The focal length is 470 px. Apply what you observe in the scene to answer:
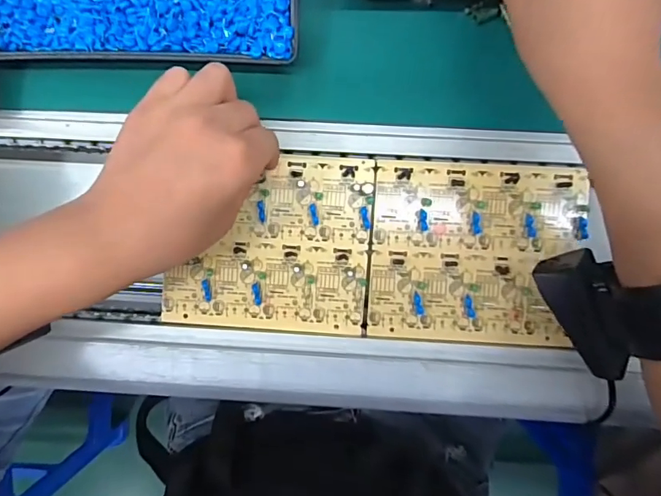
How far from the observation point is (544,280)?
0.29 metres

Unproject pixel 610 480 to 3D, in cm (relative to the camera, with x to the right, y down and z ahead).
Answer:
(30.3, 25.5, 54.7)

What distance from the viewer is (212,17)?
0.923ft

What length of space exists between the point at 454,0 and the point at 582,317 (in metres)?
0.20

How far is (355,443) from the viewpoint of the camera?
1.271 ft

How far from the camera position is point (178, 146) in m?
0.22

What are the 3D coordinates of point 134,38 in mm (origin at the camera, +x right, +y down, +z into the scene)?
(-120, -127, 279)

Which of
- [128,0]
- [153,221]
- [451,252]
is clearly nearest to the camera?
[153,221]

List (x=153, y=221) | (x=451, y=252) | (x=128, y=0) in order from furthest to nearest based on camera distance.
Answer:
(x=451, y=252), (x=128, y=0), (x=153, y=221)

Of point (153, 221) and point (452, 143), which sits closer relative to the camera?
point (153, 221)

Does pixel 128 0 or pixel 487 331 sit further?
pixel 487 331

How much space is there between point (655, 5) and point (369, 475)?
0.34 metres

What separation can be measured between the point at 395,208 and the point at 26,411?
492 mm

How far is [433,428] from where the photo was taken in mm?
472

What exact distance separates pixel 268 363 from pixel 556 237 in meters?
0.21

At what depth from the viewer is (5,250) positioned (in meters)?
0.20

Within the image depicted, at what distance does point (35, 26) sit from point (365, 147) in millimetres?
220

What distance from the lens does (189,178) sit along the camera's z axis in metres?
0.21

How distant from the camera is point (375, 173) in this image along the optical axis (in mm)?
321

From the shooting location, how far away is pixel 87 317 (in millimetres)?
315

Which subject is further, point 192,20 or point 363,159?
point 363,159

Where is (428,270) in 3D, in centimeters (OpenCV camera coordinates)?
(6.5, 1.5, 32.8)

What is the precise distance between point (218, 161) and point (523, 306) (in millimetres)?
229
